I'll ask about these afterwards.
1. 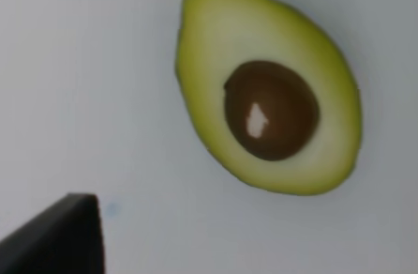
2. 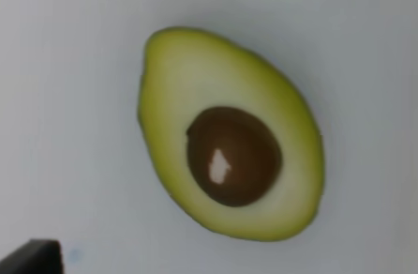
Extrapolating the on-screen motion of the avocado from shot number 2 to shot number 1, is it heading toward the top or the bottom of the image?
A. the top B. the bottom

A

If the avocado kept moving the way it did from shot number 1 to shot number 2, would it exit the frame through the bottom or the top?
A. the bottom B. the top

A

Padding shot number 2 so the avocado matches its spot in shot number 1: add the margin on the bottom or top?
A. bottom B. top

A

